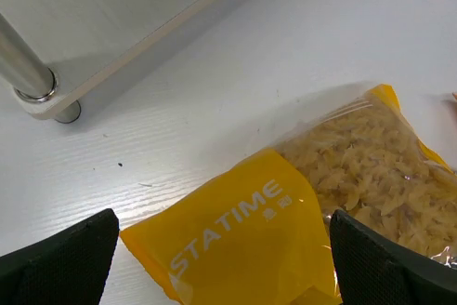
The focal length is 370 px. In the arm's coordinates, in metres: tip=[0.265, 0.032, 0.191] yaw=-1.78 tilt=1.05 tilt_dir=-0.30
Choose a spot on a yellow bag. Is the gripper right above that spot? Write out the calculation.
Yellow bag: pixel (239, 252)
Going straight down, the gripper lands at: (204, 223)
Gap right in the image ≈ 0.022 m
Gap up in the image ≈ -0.020 m
Image right, in the arm's axes = (cos(yaw), sin(yaw)) = (cos(-1.78), sin(-1.78)) = (-0.208, -0.978)
Image up, in the arm's axes = (-sin(yaw), cos(yaw)) = (0.978, -0.208)
Move = gap right · image right + gap up · image up = 0.022 · (-0.208, -0.978) + (-0.020) · (0.978, -0.208) = (-0.024, -0.017) m
New position = tip + move = (0.265, 0.032) + (-0.024, -0.017) = (0.241, 0.015) m
Distance to move = √((-0.024)² + (-0.017)²) = 0.029 m
Lined up (within 0.02 m)? 0.029 ≥ 0.02, so no
